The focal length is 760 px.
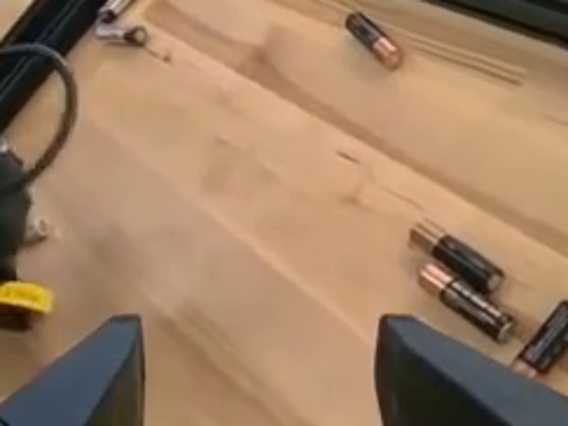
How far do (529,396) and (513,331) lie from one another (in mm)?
286

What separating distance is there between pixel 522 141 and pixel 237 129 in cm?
18.3

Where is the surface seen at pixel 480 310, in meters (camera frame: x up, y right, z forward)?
(-0.044, 0.087, 0.355)

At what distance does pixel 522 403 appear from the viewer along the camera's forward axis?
7.9cm

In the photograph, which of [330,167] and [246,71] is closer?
[330,167]

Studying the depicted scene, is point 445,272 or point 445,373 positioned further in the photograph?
point 445,272

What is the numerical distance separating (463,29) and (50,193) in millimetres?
315

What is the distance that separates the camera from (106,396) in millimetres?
76

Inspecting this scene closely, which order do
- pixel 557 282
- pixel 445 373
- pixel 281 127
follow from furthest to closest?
pixel 281 127, pixel 557 282, pixel 445 373

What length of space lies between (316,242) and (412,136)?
7.9 centimetres

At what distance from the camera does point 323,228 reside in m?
0.430

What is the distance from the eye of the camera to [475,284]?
36.6 cm

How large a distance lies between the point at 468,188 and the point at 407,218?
0.034 meters

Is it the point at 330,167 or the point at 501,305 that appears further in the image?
the point at 330,167

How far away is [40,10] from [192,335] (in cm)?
38.3

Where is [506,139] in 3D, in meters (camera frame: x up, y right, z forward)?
(0.038, 0.112, 0.403)

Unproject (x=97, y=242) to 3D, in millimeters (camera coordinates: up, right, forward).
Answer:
(-20, -129, 513)

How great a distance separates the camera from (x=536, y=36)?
1.391 feet

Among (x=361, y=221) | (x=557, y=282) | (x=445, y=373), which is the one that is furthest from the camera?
(x=361, y=221)

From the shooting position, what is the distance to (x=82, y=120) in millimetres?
588

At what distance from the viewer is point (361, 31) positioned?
475 millimetres

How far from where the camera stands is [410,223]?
15.97 inches

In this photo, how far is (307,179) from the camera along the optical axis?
45.3cm
